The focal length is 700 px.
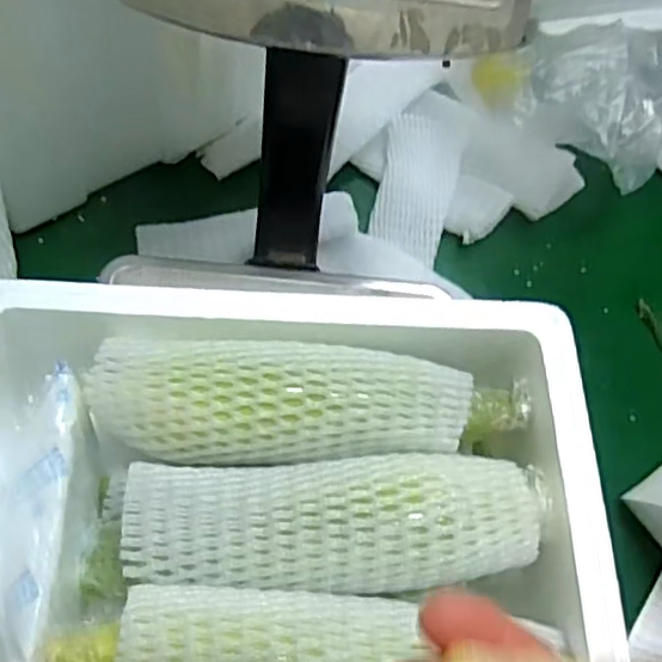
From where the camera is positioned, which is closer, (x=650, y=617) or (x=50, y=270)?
(x=650, y=617)

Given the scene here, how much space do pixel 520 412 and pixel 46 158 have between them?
473mm

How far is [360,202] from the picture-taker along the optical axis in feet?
2.490

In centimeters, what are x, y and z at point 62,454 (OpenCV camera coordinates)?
(-14.3, 6.6, 35.5)

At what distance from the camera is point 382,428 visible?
1.231 ft

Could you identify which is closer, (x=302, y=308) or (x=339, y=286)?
(x=302, y=308)

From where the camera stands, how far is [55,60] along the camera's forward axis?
56.7cm

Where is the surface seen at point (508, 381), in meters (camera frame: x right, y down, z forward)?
(0.100, 0.030, 0.413)

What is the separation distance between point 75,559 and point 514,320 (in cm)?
27.9

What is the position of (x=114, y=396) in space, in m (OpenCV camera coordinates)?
(-0.118, 0.036, 0.368)

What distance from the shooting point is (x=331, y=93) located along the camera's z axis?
0.546 metres

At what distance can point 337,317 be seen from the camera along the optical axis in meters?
0.421

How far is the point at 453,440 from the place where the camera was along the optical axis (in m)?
0.377

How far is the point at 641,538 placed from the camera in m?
0.620

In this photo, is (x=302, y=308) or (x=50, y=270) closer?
(x=302, y=308)

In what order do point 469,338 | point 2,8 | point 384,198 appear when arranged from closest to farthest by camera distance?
point 469,338
point 2,8
point 384,198

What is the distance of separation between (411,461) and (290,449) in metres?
0.065

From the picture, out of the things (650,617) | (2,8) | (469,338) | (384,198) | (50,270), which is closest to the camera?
(469,338)

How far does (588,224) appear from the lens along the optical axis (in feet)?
2.569

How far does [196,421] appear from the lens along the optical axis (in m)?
0.368

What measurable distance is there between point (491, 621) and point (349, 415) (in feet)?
0.707

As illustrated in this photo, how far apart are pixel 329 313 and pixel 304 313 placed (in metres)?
0.015
